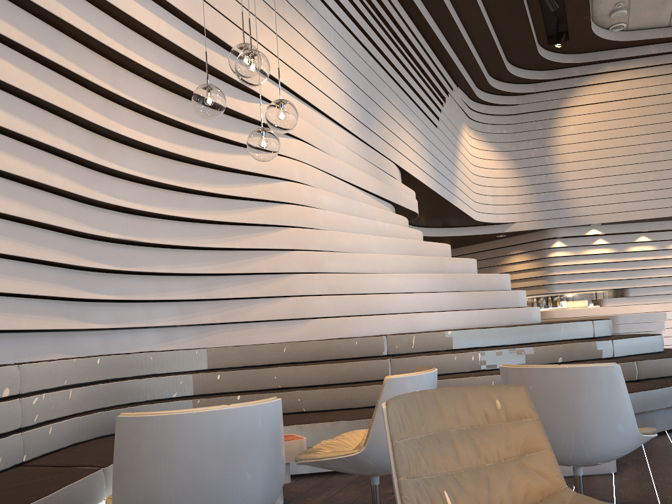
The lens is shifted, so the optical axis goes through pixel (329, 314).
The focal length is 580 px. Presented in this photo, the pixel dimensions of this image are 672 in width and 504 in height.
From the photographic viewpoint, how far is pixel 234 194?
13.6 ft

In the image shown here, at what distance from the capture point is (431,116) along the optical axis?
8.50 meters

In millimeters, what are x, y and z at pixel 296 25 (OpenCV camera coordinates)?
(-263, -2346, 4703)

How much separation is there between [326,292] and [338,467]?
2.16 meters

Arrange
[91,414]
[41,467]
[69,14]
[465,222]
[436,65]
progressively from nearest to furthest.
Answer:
[69,14] < [41,467] < [91,414] < [436,65] < [465,222]

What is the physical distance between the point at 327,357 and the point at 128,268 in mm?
1648

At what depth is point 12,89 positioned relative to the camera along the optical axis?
2.65 metres

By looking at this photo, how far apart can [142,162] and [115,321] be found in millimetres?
1054

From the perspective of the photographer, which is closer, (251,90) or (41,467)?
(41,467)

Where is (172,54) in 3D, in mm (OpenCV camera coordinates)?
(-948, -1580, 3509)

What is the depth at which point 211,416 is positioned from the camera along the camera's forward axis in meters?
1.82

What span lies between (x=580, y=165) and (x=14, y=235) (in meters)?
10.9

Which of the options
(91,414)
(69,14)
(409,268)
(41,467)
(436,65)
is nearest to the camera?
(69,14)

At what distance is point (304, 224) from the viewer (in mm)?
4596

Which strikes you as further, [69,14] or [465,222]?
[465,222]

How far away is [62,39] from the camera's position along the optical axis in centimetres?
283

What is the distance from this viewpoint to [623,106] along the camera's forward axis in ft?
36.6

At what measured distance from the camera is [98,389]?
3.76m

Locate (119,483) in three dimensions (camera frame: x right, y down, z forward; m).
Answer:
(-0.68, 0.55, 1.88)

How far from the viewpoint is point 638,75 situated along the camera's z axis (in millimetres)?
11051

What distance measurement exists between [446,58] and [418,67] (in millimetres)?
1251

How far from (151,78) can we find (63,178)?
85 cm

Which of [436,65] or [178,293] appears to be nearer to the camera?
[178,293]
